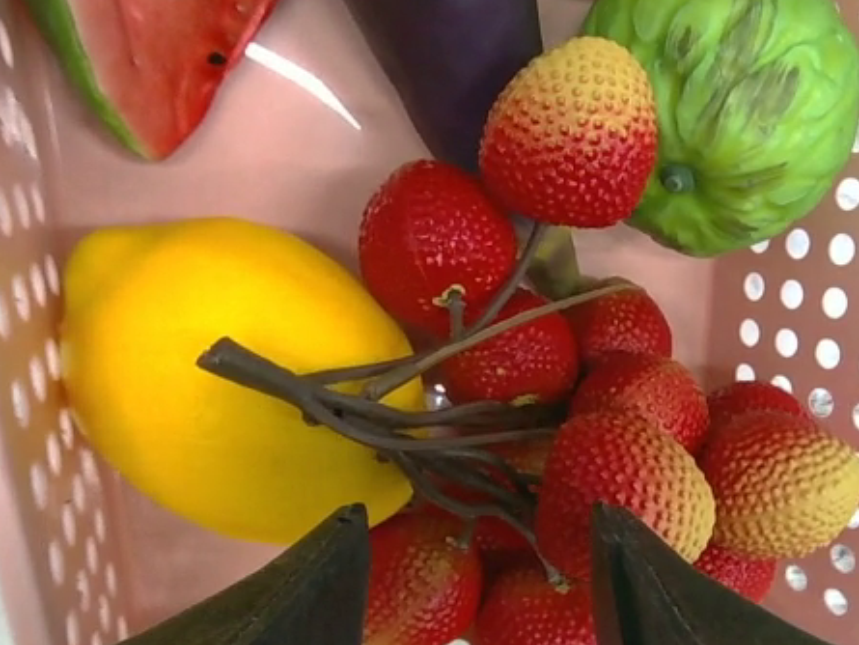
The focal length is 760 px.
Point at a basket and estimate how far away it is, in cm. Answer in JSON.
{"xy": [827, 311], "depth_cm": 21.5}
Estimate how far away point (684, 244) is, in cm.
20.0
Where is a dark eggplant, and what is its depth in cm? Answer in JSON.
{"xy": [450, 24], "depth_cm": 15.3}
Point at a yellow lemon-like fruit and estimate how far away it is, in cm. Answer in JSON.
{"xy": [226, 456], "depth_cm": 15.1}
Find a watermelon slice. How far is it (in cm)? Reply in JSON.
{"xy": [145, 31], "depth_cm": 15.5}
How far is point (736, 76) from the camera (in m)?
0.160
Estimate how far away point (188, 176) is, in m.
0.184
